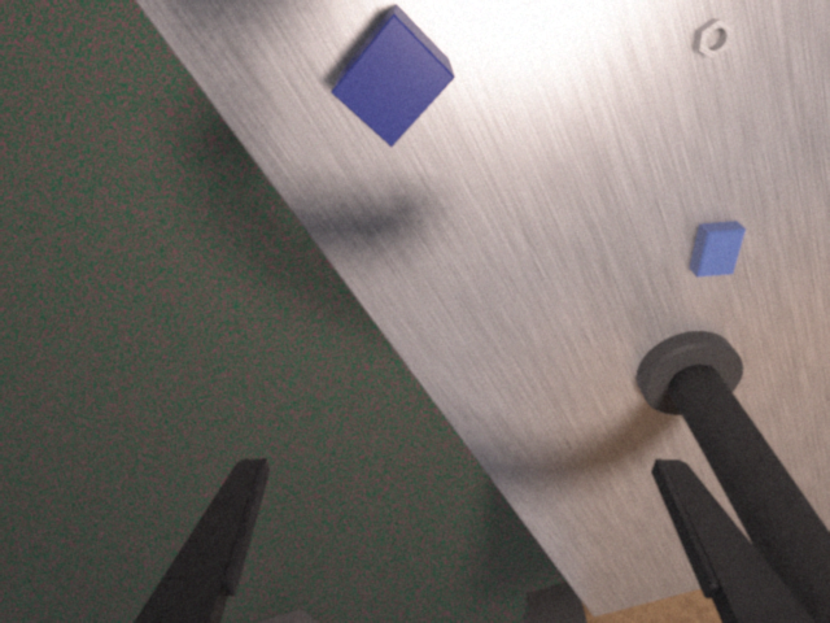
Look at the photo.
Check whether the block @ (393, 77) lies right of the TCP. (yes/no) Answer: No
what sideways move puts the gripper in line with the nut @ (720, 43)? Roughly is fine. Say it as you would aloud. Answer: Right by eighteen centimetres
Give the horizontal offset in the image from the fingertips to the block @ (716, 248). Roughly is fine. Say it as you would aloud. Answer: Right by twenty-two centimetres
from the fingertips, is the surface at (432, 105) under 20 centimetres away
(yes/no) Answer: No
